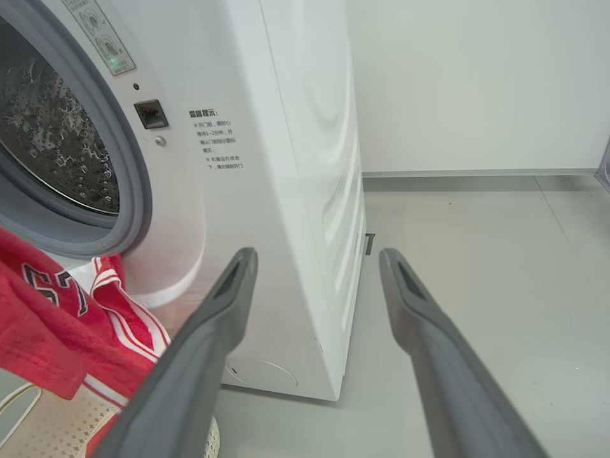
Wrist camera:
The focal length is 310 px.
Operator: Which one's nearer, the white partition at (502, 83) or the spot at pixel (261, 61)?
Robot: The spot at pixel (261, 61) is in front.
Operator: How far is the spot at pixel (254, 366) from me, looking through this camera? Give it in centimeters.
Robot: Approximately 45.2 cm.
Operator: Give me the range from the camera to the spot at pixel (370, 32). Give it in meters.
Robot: About 0.724 m from the camera.
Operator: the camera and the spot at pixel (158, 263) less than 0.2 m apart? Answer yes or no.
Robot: no
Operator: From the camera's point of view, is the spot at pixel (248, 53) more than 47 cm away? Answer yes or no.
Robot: no
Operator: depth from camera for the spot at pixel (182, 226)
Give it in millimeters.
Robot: The depth is 324 mm.
